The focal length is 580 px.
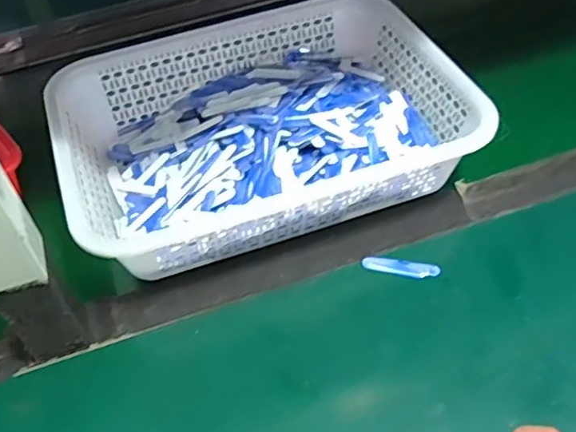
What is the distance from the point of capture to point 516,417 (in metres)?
0.402

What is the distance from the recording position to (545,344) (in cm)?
44.2

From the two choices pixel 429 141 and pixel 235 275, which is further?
pixel 429 141

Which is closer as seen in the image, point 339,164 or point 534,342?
point 534,342

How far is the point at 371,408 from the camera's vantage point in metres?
0.402

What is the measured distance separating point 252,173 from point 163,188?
91 mm

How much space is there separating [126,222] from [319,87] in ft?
0.762

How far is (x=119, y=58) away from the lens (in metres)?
0.593

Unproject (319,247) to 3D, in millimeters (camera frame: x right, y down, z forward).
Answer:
(27, 29, 506)

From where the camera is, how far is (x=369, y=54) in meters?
0.647

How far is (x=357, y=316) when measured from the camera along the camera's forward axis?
1.464 ft

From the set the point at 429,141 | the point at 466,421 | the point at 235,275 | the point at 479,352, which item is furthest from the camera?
the point at 429,141

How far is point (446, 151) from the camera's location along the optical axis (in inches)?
20.07

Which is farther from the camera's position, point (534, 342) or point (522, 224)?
point (522, 224)

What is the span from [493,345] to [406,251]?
0.347 ft

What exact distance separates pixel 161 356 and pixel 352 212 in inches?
8.03

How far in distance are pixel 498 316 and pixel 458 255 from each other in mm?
61

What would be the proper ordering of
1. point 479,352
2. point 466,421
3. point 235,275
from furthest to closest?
point 235,275 → point 479,352 → point 466,421

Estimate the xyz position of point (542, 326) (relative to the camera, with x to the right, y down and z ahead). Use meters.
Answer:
(0.196, 0.087, 0.450)

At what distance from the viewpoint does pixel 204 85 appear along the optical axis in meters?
0.628

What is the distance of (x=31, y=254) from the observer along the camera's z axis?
14.32 inches

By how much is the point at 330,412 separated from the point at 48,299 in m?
0.214

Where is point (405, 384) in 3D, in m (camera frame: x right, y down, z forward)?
(0.085, 0.123, 0.413)
